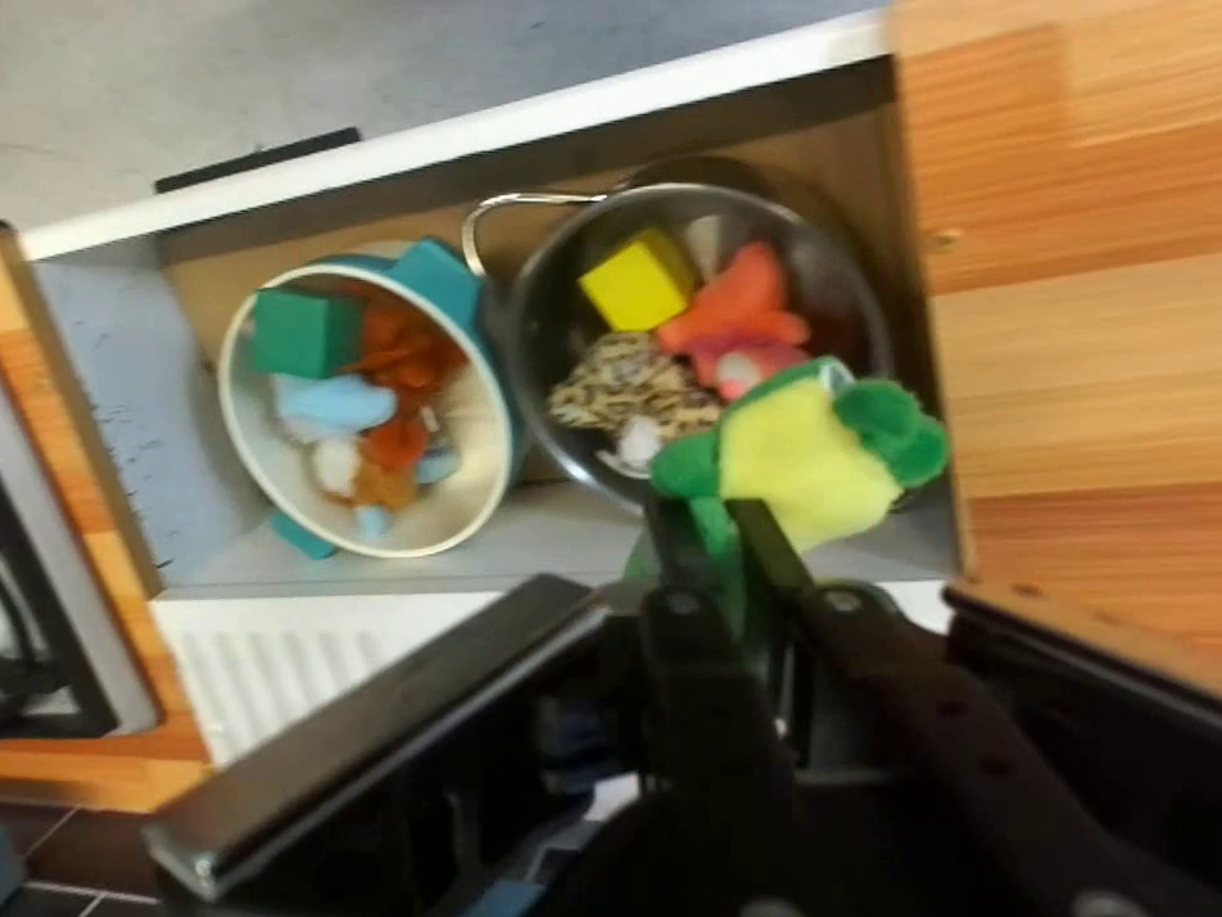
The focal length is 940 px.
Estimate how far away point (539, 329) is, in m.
0.343
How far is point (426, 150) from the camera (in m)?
0.313
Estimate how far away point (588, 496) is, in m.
0.398
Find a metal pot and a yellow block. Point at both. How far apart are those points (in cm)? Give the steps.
Metal pot: pixel (546, 325), depth ≈ 34.6 cm
Yellow block: pixel (643, 280), depth ≈ 34.3 cm
Difference in the image plane ≈ 3.9 cm
Depth difference = 34.6 - 34.3 = 0.3 cm
Total distance = √(difference in the image plane² + depth difference²) = √(3.9² + 0.3²) = 3.9 cm
